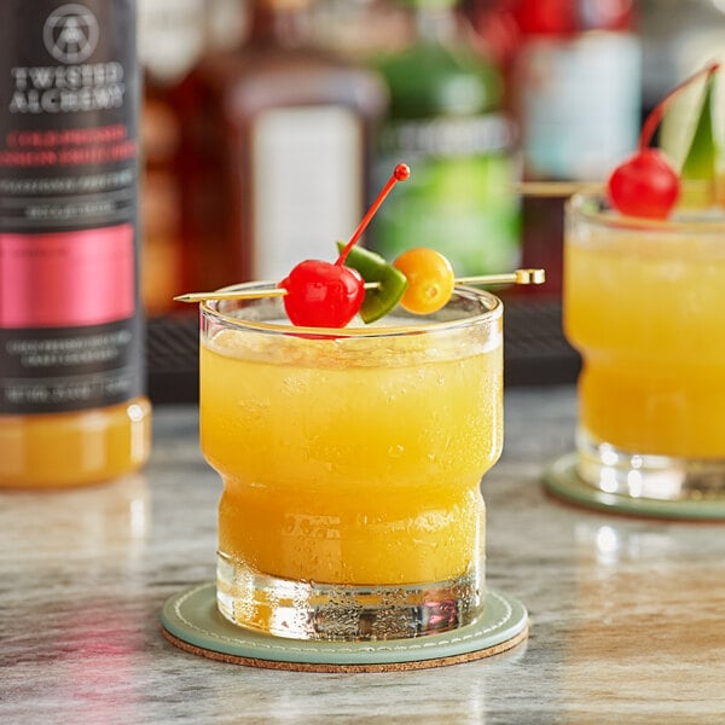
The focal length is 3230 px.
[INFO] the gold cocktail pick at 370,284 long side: 4 in
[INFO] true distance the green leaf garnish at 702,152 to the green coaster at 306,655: 10 in
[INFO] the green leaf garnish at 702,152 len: 2 in
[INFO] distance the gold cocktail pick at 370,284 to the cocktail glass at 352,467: 2 in
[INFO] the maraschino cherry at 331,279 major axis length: 2 in
